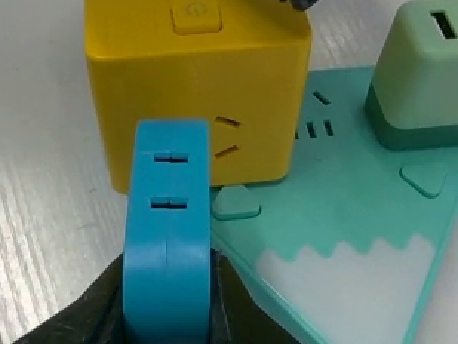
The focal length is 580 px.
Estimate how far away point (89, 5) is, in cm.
15.7
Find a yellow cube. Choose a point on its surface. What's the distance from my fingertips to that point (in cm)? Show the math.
Where the fingertips would meet: at (173, 268), depth ≈ 14.9 cm
Yellow cube: at (193, 36), depth ≈ 15.0 cm
Forward = object depth − fingertip depth = 15.0 − 14.9 = 0.1 cm
Right of the fingertips ≈ 0.5 cm
Down from the fingertips ≈ -5.9 cm
Distance = √(forward² + right² + down²) = √(0.1² + 0.5² + (-5.9)²) = 5.9 cm
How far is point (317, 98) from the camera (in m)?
0.216
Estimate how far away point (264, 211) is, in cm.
19.1
